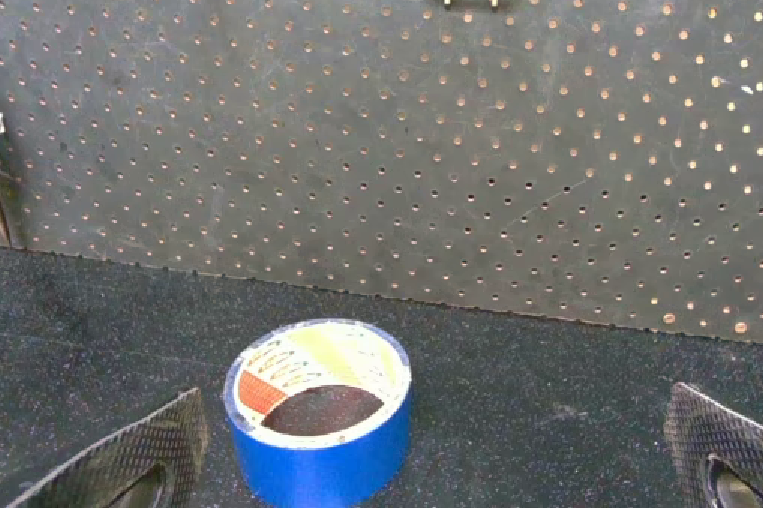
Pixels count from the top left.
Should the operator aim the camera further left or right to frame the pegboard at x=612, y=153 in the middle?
right

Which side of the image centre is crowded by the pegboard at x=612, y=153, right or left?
right

